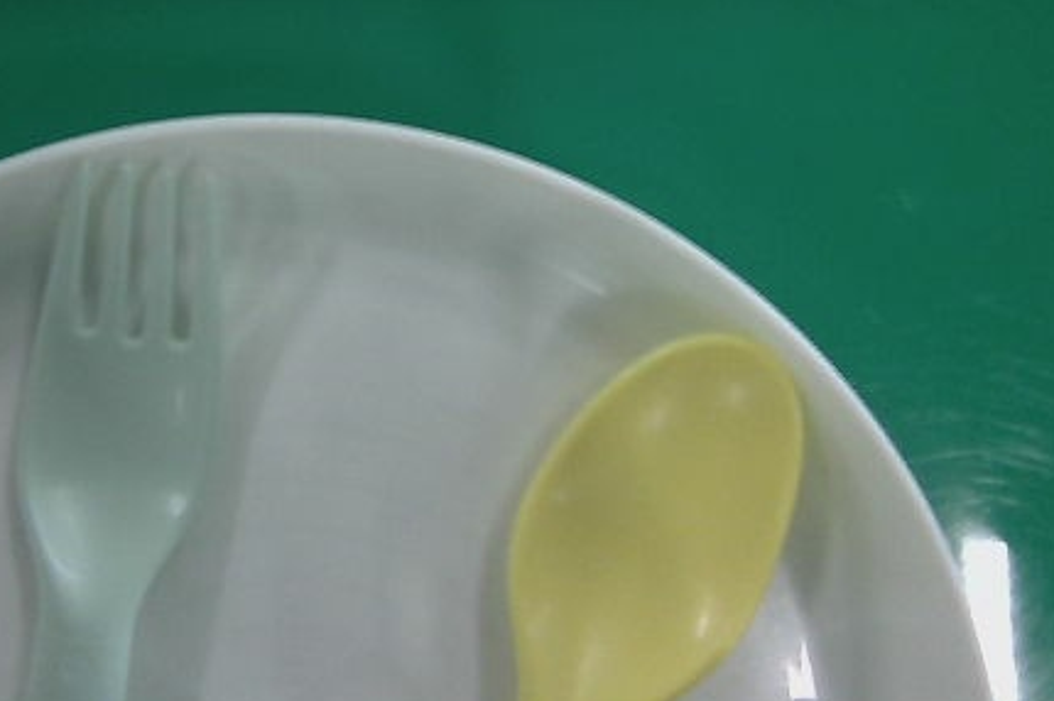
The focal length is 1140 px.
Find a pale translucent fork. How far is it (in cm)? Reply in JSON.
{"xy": [116, 432], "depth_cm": 15.3}
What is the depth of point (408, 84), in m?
0.160
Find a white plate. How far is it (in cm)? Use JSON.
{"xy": [437, 292], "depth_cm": 15.5}
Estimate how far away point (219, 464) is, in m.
0.156
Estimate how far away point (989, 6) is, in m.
0.162
